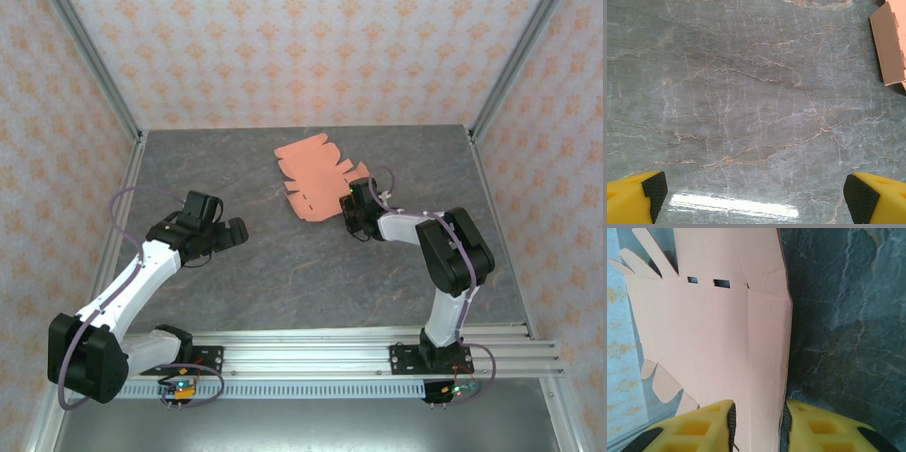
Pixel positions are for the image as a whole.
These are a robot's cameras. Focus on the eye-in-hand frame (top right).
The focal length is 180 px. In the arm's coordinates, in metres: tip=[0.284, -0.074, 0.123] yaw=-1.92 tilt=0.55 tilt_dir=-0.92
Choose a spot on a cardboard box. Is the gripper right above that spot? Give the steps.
Cardboard box: at (892, 42)
Where the gripper would land: (725, 144)
Error right in the image ≈ 0.210 m
Error up in the image ≈ 0.123 m
Image right, in the arm's axes = (cos(yaw), sin(yaw)) = (cos(-1.92), sin(-1.92)) = (-0.342, -0.940)
Image up, in the arm's axes = (-sin(yaw), cos(yaw)) = (0.940, -0.342)
Move = error right × image right + error up × image up = 0.210 × (-0.342, -0.940) + 0.123 × (0.940, -0.342) = (0.044, -0.239) m
Goal = tip + move = (0.284, -0.074) + (0.044, -0.239) = (0.328, -0.313) m
Length of the move = √(0.044² + (-0.239)²) = 0.243 m
Lined up (within 0.02 m)? 0.243 ≥ 0.02, so no
